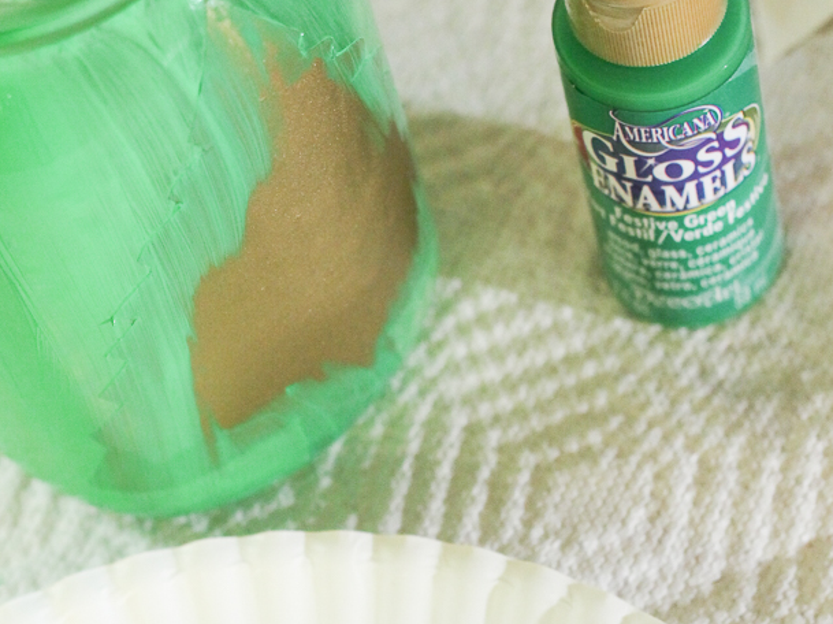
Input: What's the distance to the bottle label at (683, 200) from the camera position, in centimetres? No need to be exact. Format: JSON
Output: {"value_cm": 37}
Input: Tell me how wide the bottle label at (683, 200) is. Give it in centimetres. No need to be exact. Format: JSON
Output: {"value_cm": 4}
